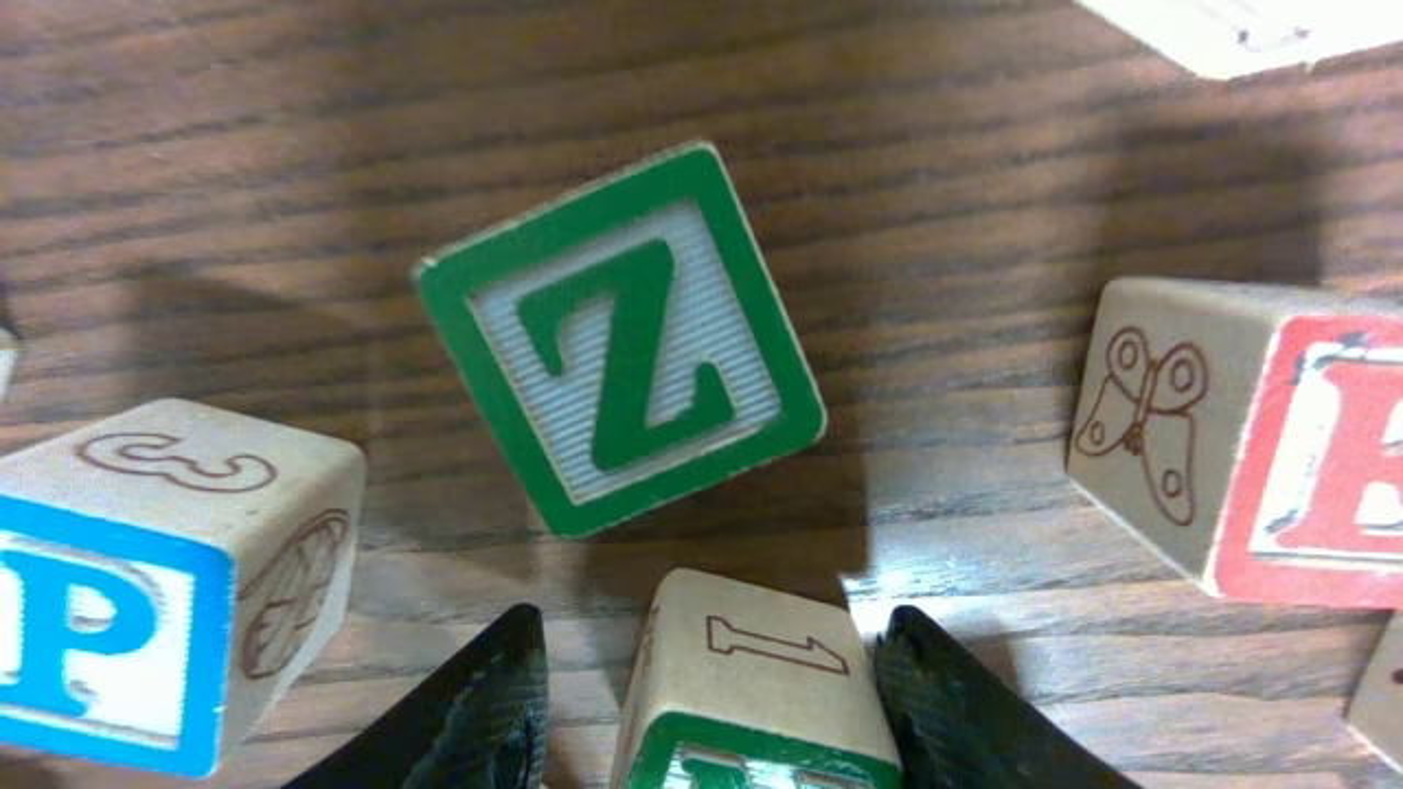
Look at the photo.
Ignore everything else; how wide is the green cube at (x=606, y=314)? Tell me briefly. Maybe 2.9 centimeters.
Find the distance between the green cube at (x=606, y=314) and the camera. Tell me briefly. Roughly 6.4 centimeters from the viewpoint.
